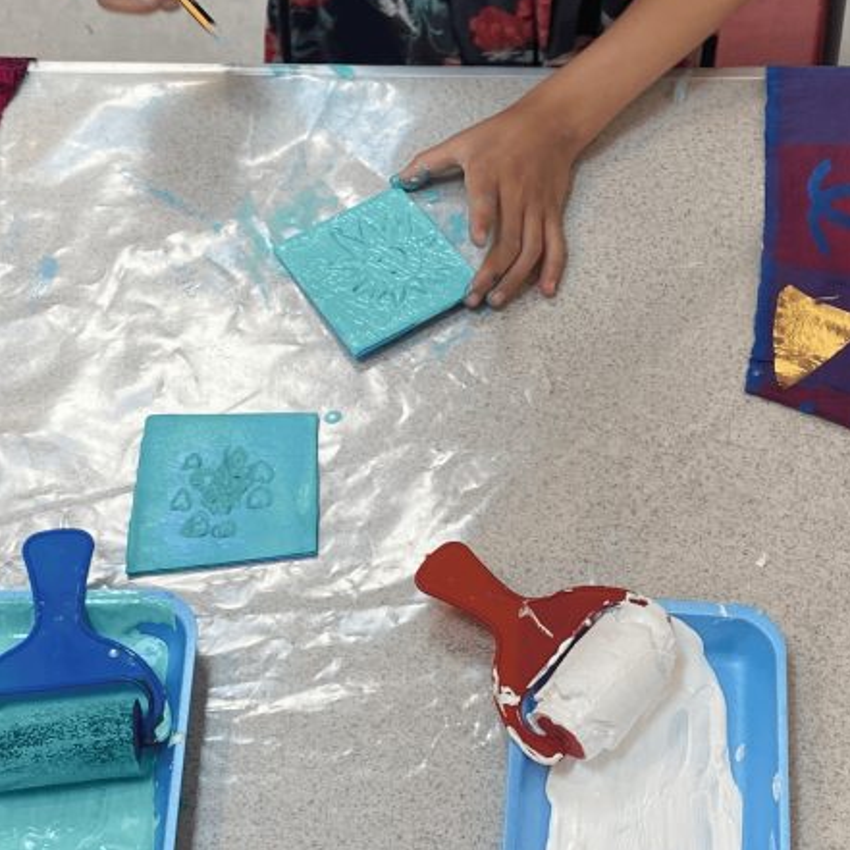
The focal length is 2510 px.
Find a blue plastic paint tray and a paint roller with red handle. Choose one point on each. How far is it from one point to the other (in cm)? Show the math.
Blue plastic paint tray: pixel (24, 845), depth ≈ 121.8 cm
Paint roller with red handle: pixel (521, 638), depth ≈ 127.6 cm
Difference in the image plane ≈ 25.6 cm
Depth difference = 127.6 - 121.8 = 5.8 cm
Straight-line distance = √(difference in the image plane² + depth difference²) = √(25.6² + 5.8²) = 26.2 cm
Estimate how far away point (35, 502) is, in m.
1.329
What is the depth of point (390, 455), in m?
1.360
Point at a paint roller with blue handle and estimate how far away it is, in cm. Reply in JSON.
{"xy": [56, 689], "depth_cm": 124.1}
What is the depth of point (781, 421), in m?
1.393
